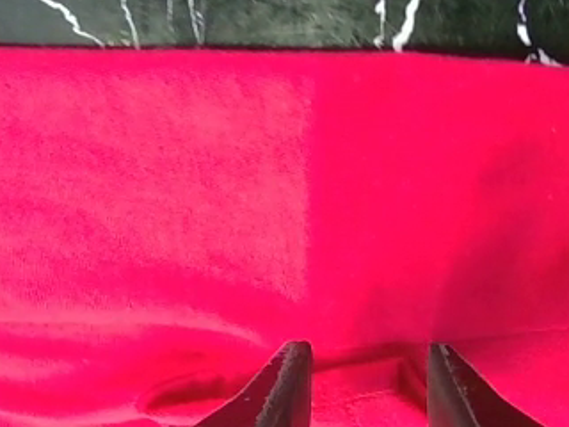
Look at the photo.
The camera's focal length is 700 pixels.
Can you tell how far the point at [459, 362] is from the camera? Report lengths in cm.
approximately 12.6 centimeters
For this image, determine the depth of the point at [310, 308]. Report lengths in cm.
approximately 16.2 centimeters
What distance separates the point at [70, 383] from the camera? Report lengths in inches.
approximately 8.0 inches
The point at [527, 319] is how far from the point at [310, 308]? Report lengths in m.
approximately 0.050 meters
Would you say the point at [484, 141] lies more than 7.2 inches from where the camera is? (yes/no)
no
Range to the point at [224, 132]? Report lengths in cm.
approximately 15.9 centimeters
